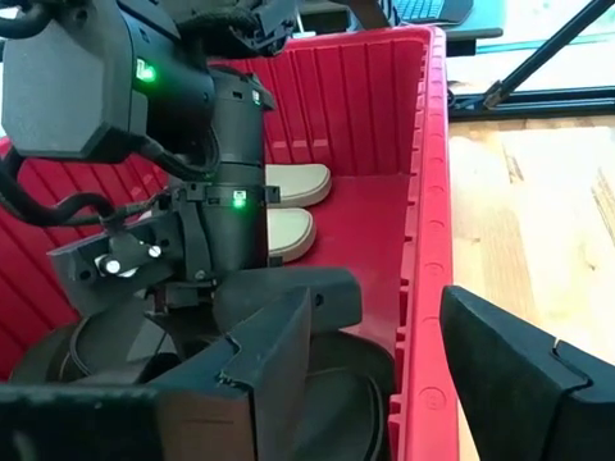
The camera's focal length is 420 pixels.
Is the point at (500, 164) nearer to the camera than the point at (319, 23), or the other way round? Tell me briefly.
The point at (500, 164) is nearer.

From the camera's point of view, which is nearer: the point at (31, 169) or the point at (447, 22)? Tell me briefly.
I'd say the point at (31, 169).

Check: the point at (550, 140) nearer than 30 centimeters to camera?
No.

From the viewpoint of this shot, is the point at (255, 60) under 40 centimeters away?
No.

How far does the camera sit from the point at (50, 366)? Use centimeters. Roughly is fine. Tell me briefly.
About 38 centimeters from the camera.

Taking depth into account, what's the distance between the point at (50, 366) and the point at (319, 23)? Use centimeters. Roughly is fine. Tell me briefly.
Around 94 centimeters, point to point.

